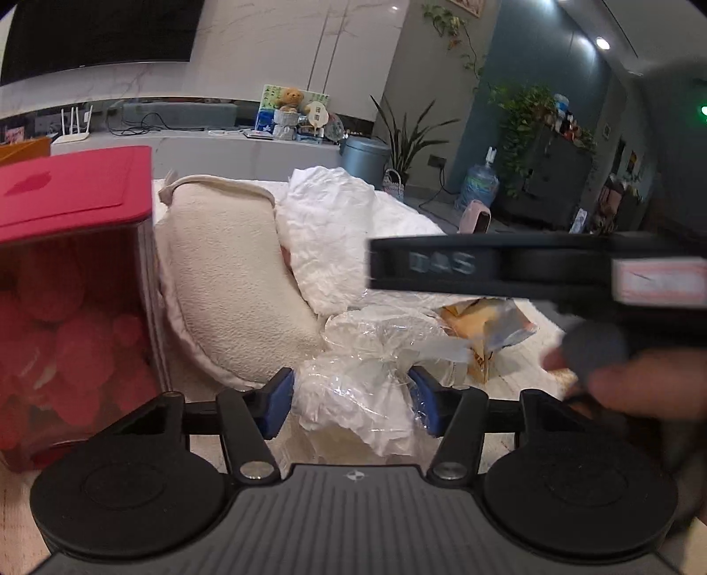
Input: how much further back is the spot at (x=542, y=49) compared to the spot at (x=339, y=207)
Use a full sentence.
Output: The depth offset of the spot at (x=542, y=49) relative to the spot at (x=339, y=207) is 1.57 m.
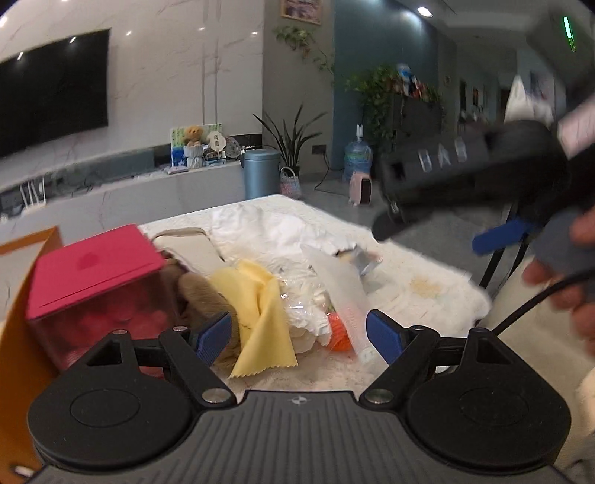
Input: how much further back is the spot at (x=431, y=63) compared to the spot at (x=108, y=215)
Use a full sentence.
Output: The depth offset of the spot at (x=431, y=63) relative to the spot at (x=108, y=215) is 1.44 m.
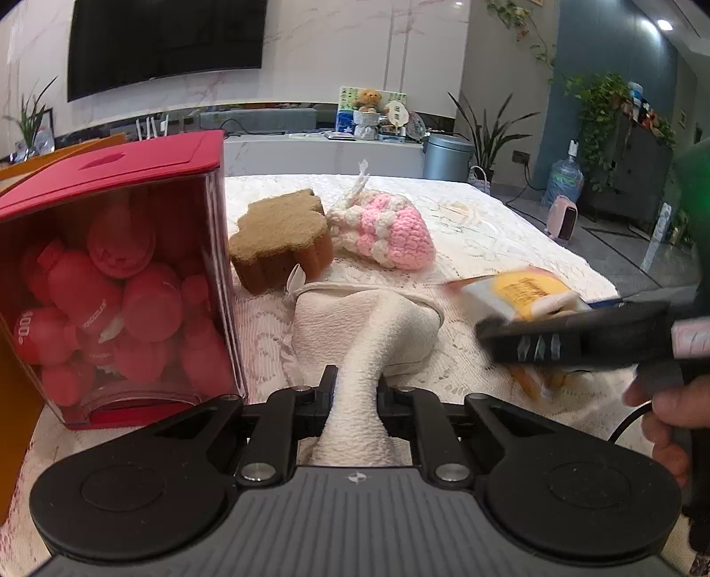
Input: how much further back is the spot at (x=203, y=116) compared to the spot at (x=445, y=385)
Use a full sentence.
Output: The depth offset of the spot at (x=203, y=116) relative to the spot at (x=445, y=385) is 1.26 m.
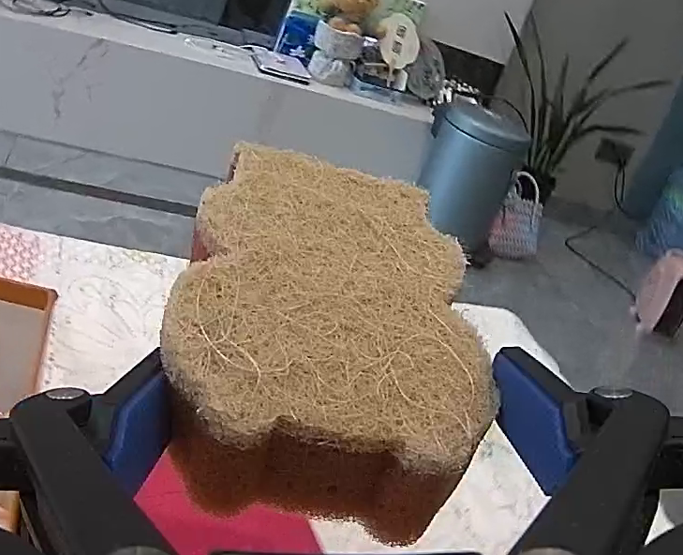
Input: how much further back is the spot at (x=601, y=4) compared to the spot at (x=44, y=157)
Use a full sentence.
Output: The depth offset of the spot at (x=601, y=4) relative to the spot at (x=44, y=157) is 0.49 m.
